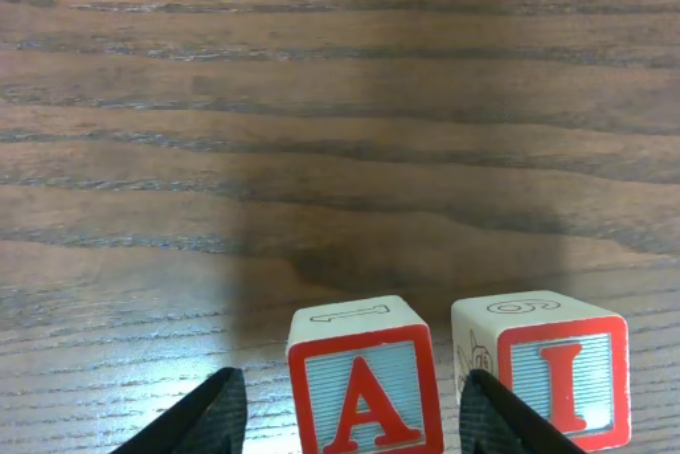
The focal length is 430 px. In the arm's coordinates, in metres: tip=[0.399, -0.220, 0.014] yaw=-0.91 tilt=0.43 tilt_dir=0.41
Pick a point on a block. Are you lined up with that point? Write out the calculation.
Block: at (360, 342)
Where the gripper would land: (345, 390)
Gap right in the image ≈ 0.002 m
Gap up in the image ≈ 0.014 m
Image right, in the arm's axes = (cos(yaw), sin(yaw)) = (cos(-0.91), sin(-0.91)) = (0.614, -0.790)
Image up, in the arm's axes = (-sin(yaw), cos(yaw)) = (0.790, 0.614)
Move = gap right × image right + gap up × image up = 0.002 × (0.614, -0.790) + 0.014 × (0.790, 0.614) = (0.012, 0.007) m
New position = tip + move = (0.399, -0.220) + (0.012, 0.007) = (0.411, -0.213) m
Length of the move = √(0.012² + 0.007²) = 0.014 m
Lined up (within 0.02 m)? 0.014 < 0.02, so yes
